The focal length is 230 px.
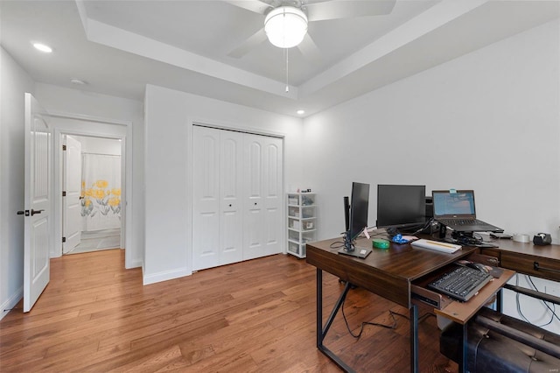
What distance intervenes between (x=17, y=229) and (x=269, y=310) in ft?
9.21

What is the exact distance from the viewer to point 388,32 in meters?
2.19

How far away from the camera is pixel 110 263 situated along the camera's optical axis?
3.52 m

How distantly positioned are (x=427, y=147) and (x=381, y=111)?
772 mm

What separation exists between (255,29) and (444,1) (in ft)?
5.25

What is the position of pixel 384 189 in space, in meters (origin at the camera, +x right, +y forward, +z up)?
(0.89, 1.92, -0.03)

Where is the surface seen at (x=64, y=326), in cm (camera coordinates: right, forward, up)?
(-189, 198, -122)

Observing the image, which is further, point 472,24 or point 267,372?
point 472,24

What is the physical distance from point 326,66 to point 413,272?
2541 millimetres

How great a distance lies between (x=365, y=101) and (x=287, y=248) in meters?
2.67

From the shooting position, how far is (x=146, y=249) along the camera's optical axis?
2826 millimetres

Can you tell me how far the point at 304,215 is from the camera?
3.91 meters

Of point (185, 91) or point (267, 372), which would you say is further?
point (185, 91)

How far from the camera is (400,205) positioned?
1.98 metres

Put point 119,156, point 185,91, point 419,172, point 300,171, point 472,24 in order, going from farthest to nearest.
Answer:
point 119,156
point 300,171
point 185,91
point 419,172
point 472,24

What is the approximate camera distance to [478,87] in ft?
7.09

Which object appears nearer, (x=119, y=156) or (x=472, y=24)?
(x=472, y=24)

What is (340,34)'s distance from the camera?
2.22 metres

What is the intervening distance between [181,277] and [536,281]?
364 cm

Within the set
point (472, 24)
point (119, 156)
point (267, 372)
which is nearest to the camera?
point (267, 372)

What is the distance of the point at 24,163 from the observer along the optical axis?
2367mm

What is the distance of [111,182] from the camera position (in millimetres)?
6039

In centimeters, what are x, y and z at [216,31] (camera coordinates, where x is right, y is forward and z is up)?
(-61, 219, 150)
